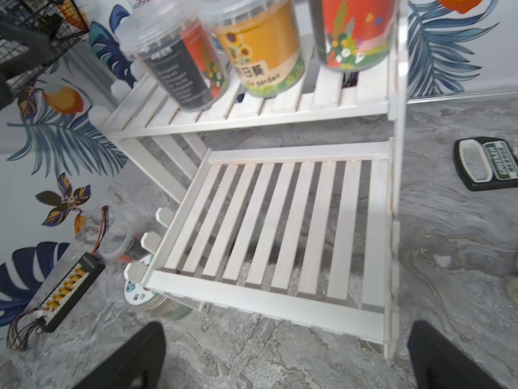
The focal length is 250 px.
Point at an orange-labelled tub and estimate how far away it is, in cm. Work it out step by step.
Position in the image: (261, 48)
Edge pixels: (212, 36), (298, 29)
Apparent size = √((298 − 212)² + (36 − 29)²) = 86 px
Physical size ≈ 6.0 cm
Depth = focal length × physical size ÷ apparent size = 250 × 6.0 ÷ 86 = 17.4 cm
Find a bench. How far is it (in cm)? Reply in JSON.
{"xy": [488, 265], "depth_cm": 33.8}
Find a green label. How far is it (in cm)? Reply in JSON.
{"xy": [497, 162], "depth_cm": 39.5}
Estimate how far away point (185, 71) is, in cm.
20.5
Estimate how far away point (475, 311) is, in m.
0.318
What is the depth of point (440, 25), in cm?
45.3
